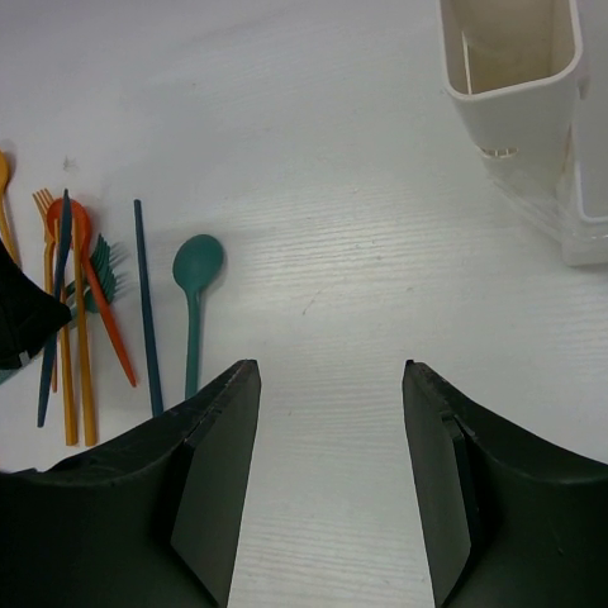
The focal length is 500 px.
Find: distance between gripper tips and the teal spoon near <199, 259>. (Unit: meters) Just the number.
0.25

